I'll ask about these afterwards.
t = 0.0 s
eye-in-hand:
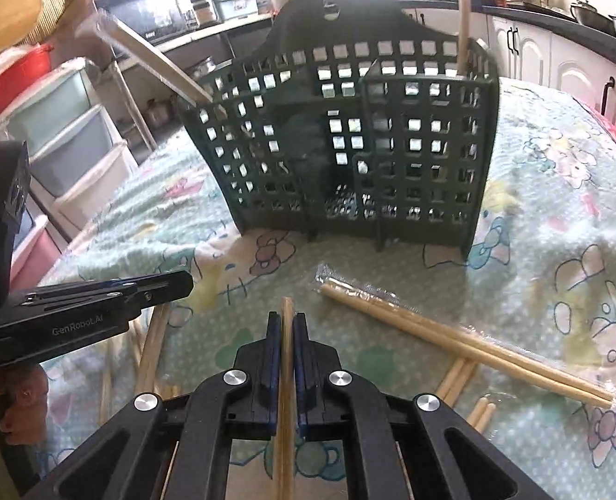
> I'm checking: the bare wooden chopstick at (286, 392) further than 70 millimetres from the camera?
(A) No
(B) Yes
(B) Yes
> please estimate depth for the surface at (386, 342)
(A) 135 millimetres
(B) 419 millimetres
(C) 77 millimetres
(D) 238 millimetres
(A) 135 millimetres
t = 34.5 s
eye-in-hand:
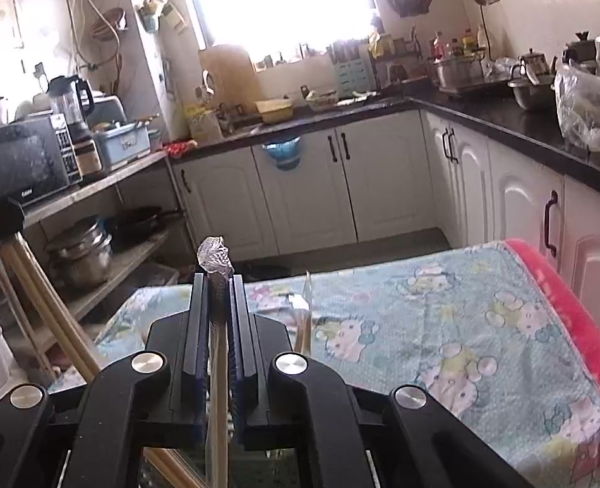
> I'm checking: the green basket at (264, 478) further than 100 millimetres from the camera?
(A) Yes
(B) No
(A) Yes
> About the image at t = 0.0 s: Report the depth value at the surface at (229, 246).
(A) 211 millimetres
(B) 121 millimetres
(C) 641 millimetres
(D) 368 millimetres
(A) 211 millimetres
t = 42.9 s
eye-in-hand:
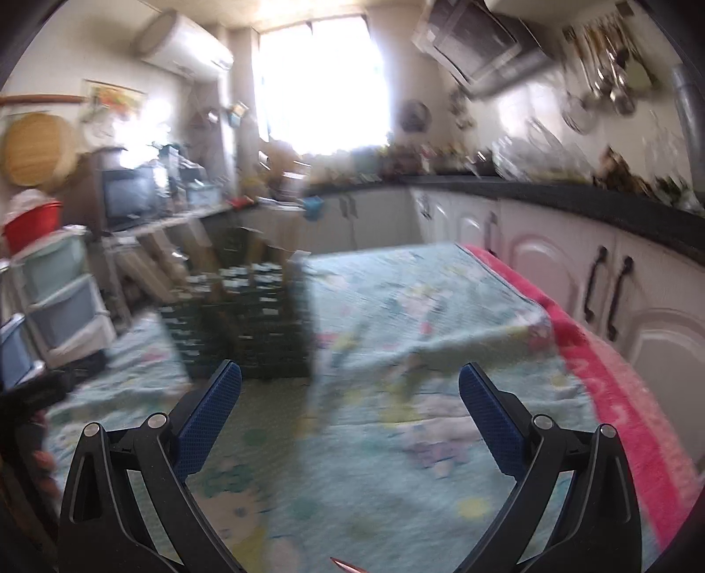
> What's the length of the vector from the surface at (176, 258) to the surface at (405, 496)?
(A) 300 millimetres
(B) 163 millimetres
(A) 300 millimetres
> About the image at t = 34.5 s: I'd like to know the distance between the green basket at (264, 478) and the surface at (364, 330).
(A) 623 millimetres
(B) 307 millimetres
(B) 307 millimetres
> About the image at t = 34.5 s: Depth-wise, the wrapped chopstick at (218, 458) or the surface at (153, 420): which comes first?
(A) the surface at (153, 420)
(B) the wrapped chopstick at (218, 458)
(A) the surface at (153, 420)
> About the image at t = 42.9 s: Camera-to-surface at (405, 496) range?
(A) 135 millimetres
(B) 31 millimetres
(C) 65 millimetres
(A) 135 millimetres
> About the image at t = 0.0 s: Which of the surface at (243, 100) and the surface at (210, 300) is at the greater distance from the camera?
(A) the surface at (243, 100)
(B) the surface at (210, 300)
(B) the surface at (210, 300)
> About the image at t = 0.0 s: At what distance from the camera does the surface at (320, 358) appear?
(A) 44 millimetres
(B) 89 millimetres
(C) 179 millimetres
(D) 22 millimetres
(B) 89 millimetres
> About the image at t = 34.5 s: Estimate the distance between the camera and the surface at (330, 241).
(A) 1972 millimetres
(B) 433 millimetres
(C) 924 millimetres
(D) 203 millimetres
(A) 1972 millimetres
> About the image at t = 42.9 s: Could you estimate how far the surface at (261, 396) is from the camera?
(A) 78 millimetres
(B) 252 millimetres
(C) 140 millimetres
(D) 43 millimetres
(B) 252 millimetres
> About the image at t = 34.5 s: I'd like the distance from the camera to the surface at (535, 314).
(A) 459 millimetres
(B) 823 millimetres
(A) 459 millimetres
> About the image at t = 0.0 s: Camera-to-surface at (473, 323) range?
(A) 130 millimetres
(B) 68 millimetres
(A) 130 millimetres
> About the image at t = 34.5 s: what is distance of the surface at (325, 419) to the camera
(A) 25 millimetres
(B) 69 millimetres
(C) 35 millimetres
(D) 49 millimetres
(B) 69 millimetres
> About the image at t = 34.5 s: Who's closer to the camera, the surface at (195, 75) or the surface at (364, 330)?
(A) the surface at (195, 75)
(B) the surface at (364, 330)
(B) the surface at (364, 330)
